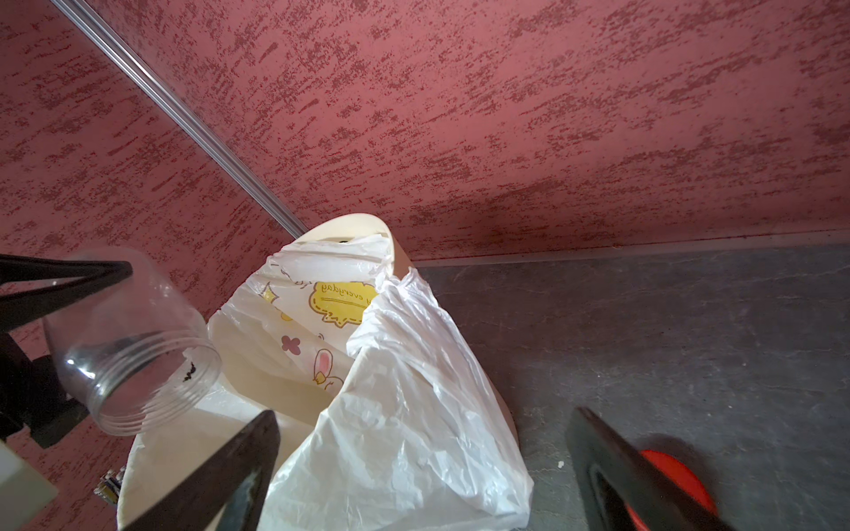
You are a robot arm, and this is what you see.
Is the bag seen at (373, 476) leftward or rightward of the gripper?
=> left
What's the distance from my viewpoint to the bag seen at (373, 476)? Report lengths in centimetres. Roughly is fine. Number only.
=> 15
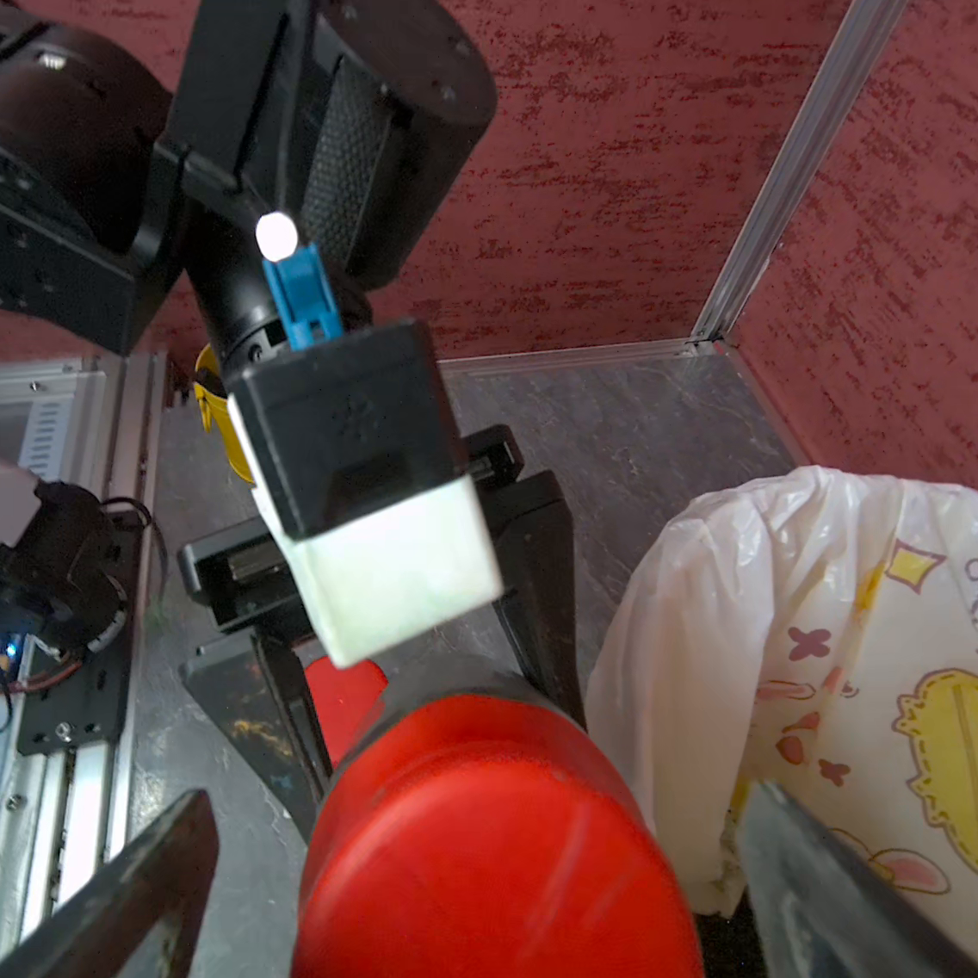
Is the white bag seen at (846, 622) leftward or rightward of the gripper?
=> right
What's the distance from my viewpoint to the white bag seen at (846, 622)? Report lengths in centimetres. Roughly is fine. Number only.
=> 29
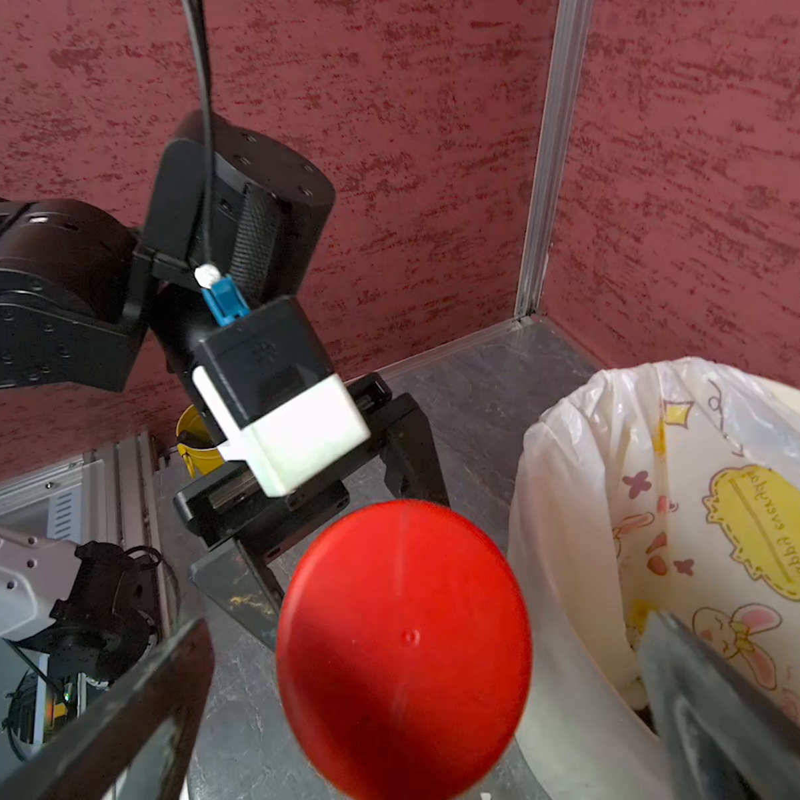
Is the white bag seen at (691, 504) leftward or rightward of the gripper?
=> right
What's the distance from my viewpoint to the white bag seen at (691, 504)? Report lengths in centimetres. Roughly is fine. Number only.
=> 34
